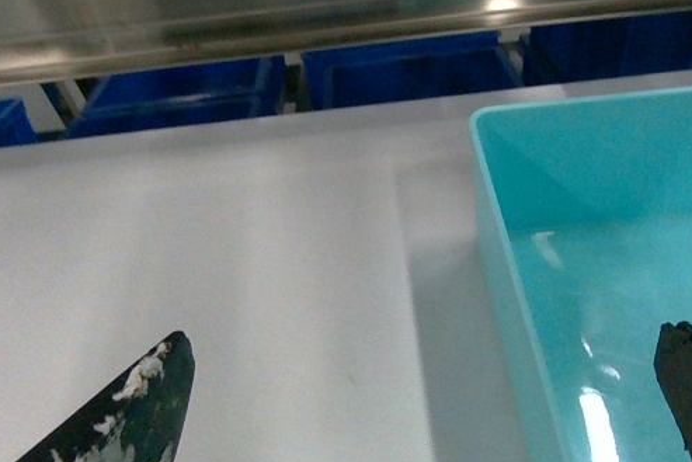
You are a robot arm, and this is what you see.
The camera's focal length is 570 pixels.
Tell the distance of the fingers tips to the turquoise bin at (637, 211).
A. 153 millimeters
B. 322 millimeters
B
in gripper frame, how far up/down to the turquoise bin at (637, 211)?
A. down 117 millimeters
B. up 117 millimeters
A
